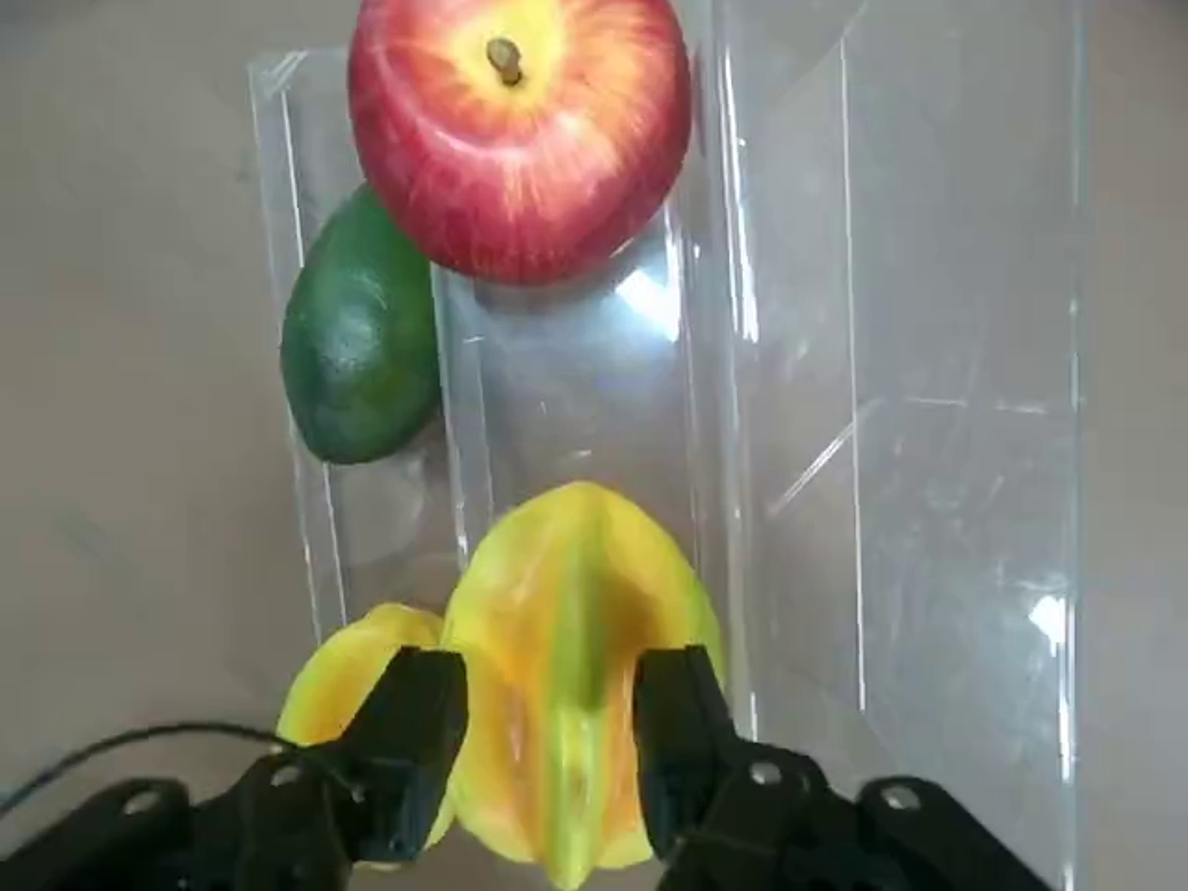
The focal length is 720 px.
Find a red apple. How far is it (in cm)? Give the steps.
Pixel: (522, 125)
Endpoints: (357, 142), (687, 142)
Size in pixels = 687 - 357 = 330 px
Actual size ≈ 7.1 cm
Distance from the camera = focal length · actual size / size in pixels = 720 · 7.1 / 330 = 15.5 cm
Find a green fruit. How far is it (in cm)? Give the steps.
Pixel: (357, 342)
Endpoints: (345, 201), (367, 461)
Size in pixels = √((367 - 345)² + (461 - 201)²) = 261 px
Actual size ≈ 8.8 cm
Distance from the camera = focal length · actual size / size in pixels = 720 · 8.8 / 261 = 24.3 cm
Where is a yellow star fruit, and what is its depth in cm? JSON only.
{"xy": [576, 585], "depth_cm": 16.7}
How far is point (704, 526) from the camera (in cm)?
31.5
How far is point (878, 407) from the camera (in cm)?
30.4
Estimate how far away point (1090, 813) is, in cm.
32.1
